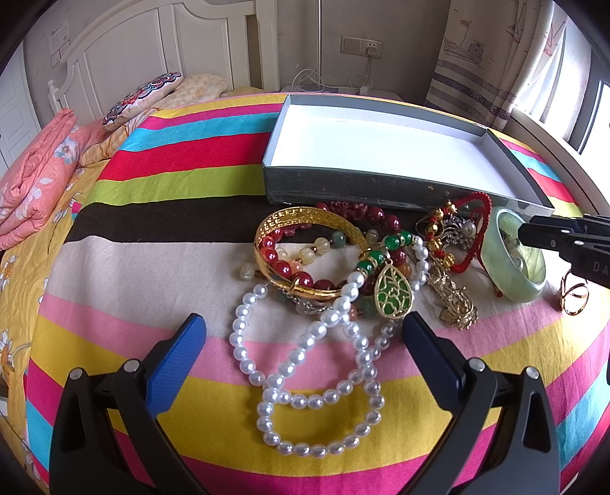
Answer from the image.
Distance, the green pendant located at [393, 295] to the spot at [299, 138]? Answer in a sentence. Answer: The estimated distance from the spot at [299, 138] to the green pendant located at [393, 295] is 7.0 inches.
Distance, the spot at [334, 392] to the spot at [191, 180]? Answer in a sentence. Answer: The estimated distance from the spot at [191, 180] to the spot at [334, 392] is 7.8 inches.
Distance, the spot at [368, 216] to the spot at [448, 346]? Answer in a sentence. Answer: The estimated distance from the spot at [448, 346] to the spot at [368, 216] is 3.7 inches.
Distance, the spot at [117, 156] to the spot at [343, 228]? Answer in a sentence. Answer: The estimated distance from the spot at [343, 228] to the spot at [117, 156] is 12.4 inches.
